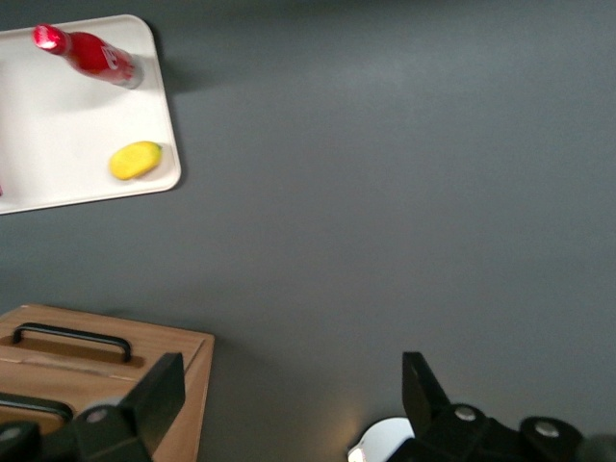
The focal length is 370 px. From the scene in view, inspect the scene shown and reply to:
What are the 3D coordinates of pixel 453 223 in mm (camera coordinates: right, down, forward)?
(245, -14, 641)

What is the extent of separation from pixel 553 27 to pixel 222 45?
1.700 feet

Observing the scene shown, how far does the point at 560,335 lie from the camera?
0.698 metres

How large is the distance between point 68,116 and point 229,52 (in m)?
0.273

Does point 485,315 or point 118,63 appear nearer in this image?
point 118,63

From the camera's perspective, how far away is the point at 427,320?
0.678m

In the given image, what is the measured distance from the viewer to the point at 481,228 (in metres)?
0.645

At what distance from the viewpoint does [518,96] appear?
598 millimetres

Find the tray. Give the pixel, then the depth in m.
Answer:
(59, 124), 0.580 m

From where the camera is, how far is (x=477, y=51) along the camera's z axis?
0.581 m

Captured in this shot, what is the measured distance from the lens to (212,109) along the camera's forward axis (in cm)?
58.6

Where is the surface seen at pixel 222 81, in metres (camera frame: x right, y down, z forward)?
(-0.140, -0.235, 0.578)

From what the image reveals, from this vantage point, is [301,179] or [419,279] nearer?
[301,179]

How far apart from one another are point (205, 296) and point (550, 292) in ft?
2.055

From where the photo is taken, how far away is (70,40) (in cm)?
42.3

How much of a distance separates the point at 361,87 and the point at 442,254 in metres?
0.316

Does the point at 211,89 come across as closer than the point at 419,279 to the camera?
Yes

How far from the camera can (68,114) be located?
0.577 metres
